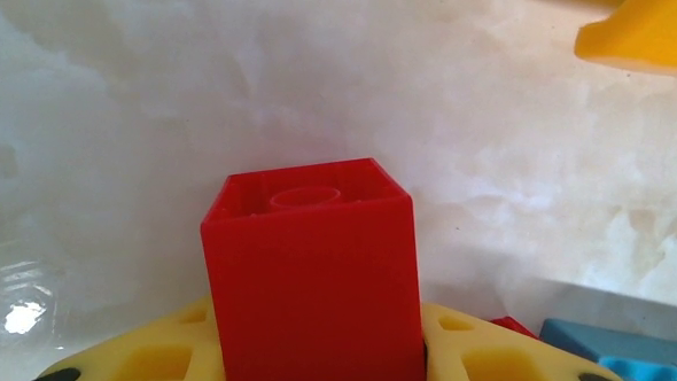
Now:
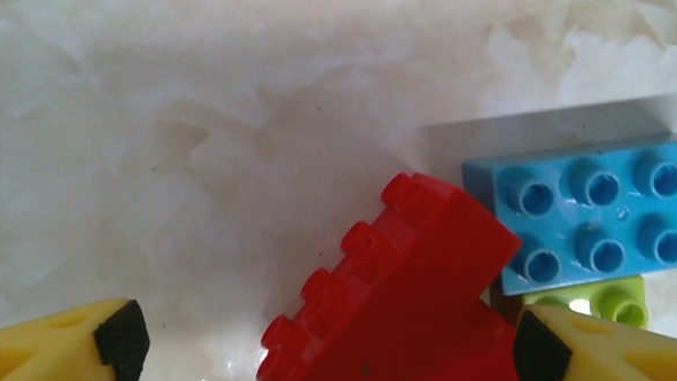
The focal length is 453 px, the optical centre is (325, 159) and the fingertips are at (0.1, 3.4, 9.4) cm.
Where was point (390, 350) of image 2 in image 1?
out of view
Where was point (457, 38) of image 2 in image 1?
[591, 208]
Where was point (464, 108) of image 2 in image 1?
[569, 271]
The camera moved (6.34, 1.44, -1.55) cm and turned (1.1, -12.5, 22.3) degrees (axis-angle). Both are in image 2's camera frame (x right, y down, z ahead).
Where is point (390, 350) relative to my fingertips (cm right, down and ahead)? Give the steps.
In image 1: out of view, so can't triangulate
Estimated depth ≈ 9.3 cm
Right of the camera = (x - centre x) * depth / focal length = (390 - 325) * 9.3 / 453 = 1.3 cm
Down from the camera = (y - centre y) * depth / focal length = (350 - 159) * 9.3 / 453 = 3.9 cm
From the fingertips = (right, down, depth) - fingertips = (1.3, 3.9, 9.3) - (0.1, 3.4, 9.4) = (1.2, 0.5, -0.1) cm
Between the fingers? yes
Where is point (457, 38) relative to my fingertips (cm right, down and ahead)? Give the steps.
In image 1: (591, 208)
Lens distortion: small
Without the rotation = (591, 208) rotated by (-1.1, 12.5, -22.3) degrees = (744, 81)
Parallax in x = 744 - 457 = 287 px
Pixels from centre = 744 - 325 = 419 px
Depth = (focal length * move right - pixels from centre * move ahead) / parallax = (453 * 6.34 - 419 * (-1.55)) / 287 = (2872.02 - (-649.45)) / 287 = 3521.47 / 287 = 12.3 cm
Right of the camera = (x - centre x) * depth / focal length = (457 - 325) * 12.3 / 453 = 3.6 cm
Down from the camera = (y - centre y) * depth / focal length = (38 - 159) * 12.3 / 453 = -3.3 cm
From the fingertips = (right, down, depth) - fingertips = (3.6, -3.3, 12.3) - (0.1, 3.4, 9.4) = (3.5, -6.7, 2.9) cm
Between the fingers? no
